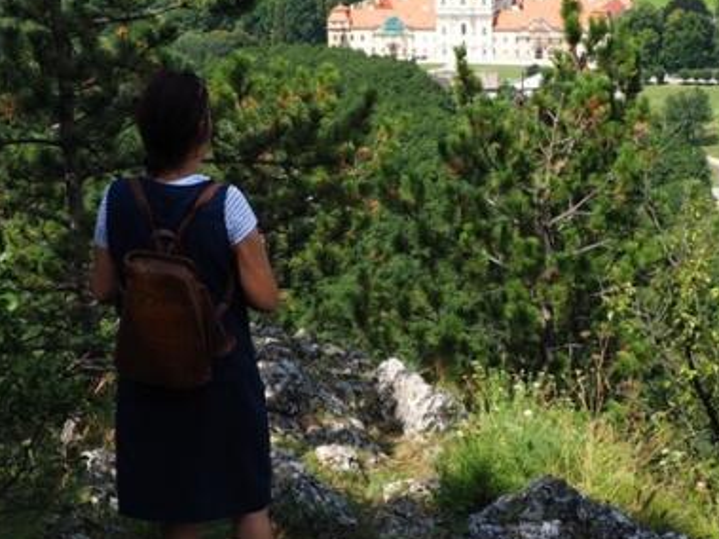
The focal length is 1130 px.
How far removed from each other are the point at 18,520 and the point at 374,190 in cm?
620

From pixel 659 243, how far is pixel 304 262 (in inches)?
128

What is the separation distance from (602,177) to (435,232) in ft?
5.78

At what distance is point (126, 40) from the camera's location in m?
8.24

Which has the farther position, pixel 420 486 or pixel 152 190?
pixel 420 486

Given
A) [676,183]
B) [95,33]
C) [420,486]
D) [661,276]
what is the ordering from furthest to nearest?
[676,183]
[661,276]
[95,33]
[420,486]

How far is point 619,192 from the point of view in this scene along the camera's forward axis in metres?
10.8

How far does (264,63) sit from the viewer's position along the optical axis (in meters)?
9.73

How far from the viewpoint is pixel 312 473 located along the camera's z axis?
588 centimetres

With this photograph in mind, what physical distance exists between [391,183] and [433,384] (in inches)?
91.2

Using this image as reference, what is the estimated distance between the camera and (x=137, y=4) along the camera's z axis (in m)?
8.07

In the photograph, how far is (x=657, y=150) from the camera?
11371 mm

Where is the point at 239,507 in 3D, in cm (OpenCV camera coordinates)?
(-35, 70, 335)

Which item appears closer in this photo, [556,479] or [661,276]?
[556,479]

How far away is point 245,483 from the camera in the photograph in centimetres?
332

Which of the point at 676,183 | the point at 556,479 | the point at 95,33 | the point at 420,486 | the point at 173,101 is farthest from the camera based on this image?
the point at 676,183

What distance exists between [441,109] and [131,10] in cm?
5038

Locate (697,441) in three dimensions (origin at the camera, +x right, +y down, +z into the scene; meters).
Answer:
(2.91, 1.48, 9.60)

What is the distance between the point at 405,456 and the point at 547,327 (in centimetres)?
430

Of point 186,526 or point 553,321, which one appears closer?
point 186,526

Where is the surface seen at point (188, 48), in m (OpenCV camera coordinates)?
(-9.26, -12.02, 62.96)

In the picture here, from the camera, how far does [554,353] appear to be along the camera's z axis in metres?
10.6

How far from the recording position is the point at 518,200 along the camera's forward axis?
11036 mm
